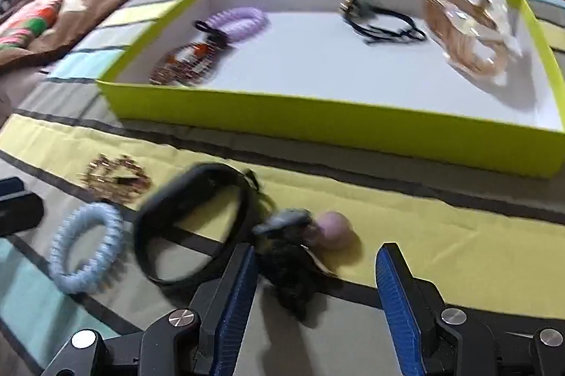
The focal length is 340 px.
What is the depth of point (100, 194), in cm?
16.6
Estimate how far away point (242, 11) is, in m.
0.26
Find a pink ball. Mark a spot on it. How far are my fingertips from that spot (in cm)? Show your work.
Where the fingertips would meet: pixel (317, 261), depth ~ 12.9 cm
Pink ball: pixel (336, 231), depth ~ 12.9 cm
Ahead = object depth - fingertip depth = 12.9 - 12.9 = 0.0 cm
Right of the fingertips ~ 0.7 cm
Down from the fingertips ~ -1.2 cm
Distance = sqrt(ahead**2 + right**2 + down**2) = sqrt(0.0**2 + 0.7**2 + (-1.2)**2) = 1.4 cm
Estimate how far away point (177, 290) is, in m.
0.13
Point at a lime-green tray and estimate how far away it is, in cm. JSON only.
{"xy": [287, 83], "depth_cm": 20.2}
